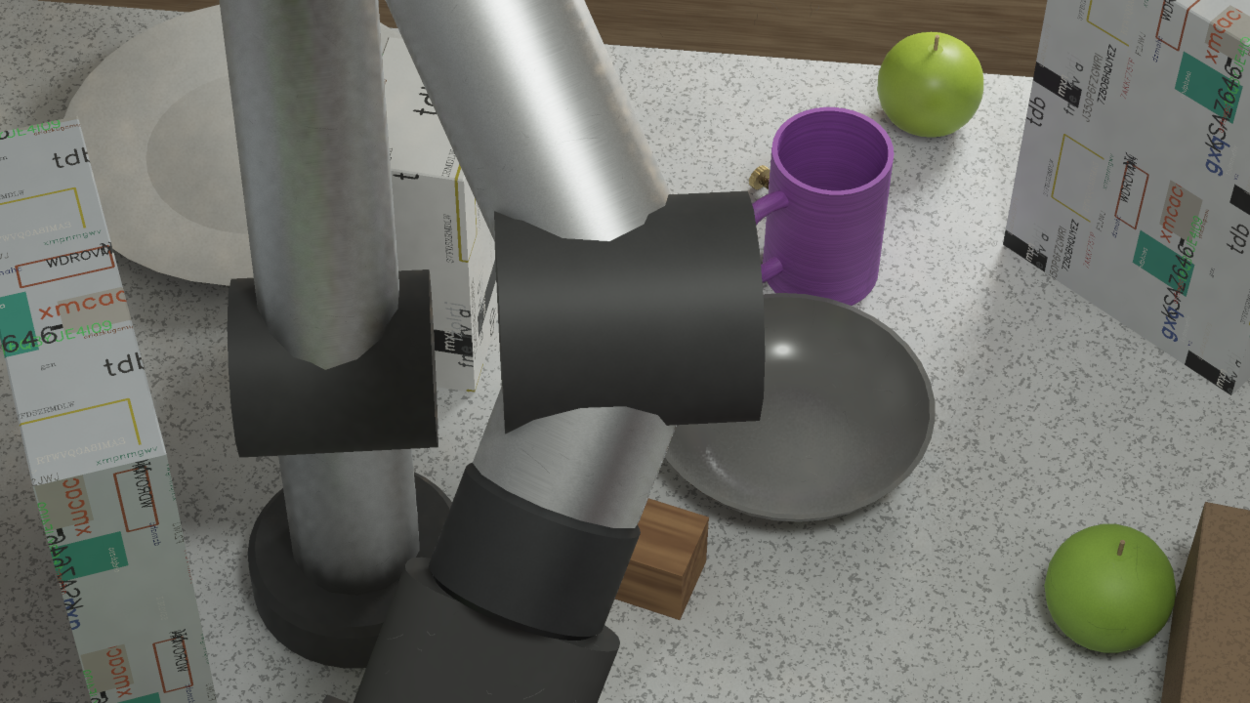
Tell me how far into the scene the mug at x=823, y=223 sits, measured from the camera. (in metres) 1.4 m.
Tell me how far into the scene the cube at x=665, y=559 sits, measured from the camera. (in metres) 1.3 m.
Tell me how far into the scene the bowl at x=816, y=418 sits, measured from the camera. (in metres) 1.4 m.
Tell me how far into the scene the spot at x=39, y=68 sits, measured from the camera. (in metres) 1.6 m.
Tell me how far into the scene the spot at x=331, y=539 sits, measured from the camera. (in metres) 1.3 m.
